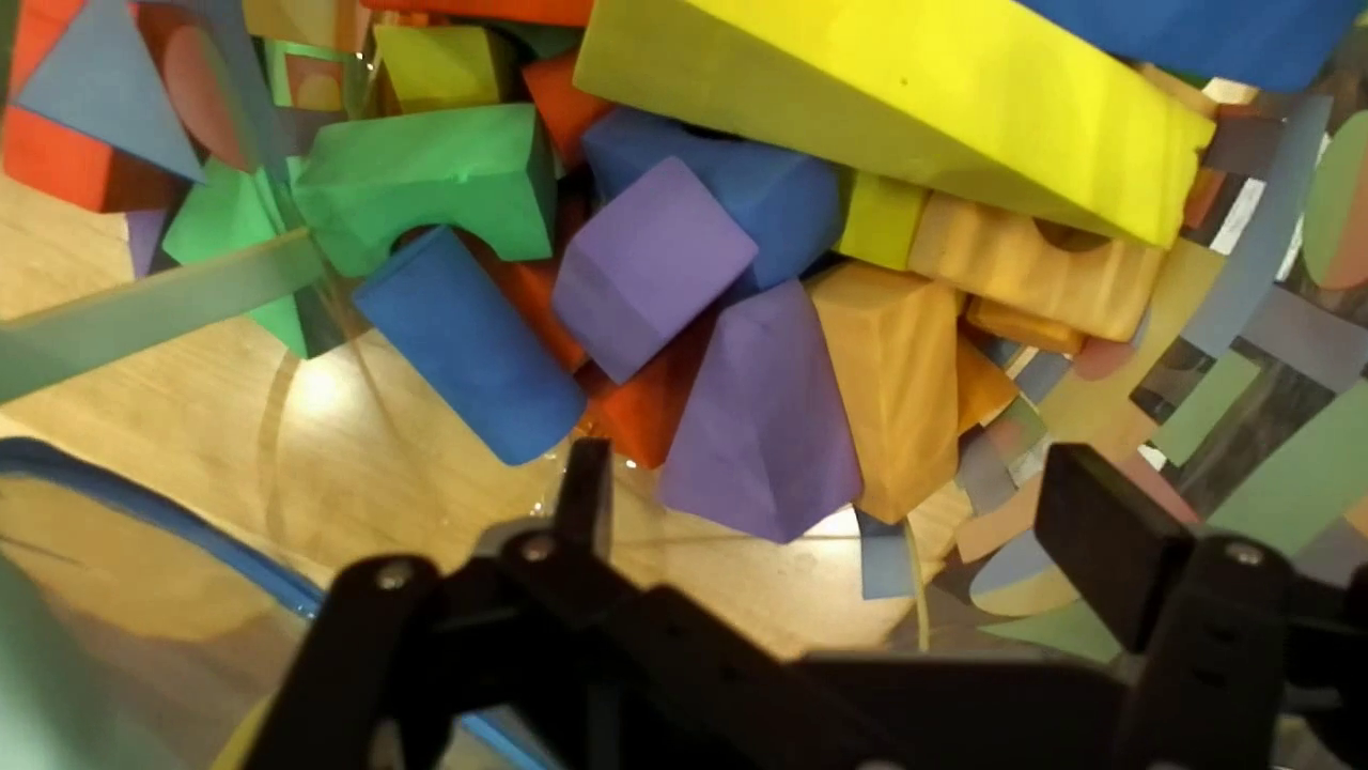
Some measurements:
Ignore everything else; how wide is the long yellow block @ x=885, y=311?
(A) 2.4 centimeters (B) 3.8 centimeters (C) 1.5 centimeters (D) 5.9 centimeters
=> B
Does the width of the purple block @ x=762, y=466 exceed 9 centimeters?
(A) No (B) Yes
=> A
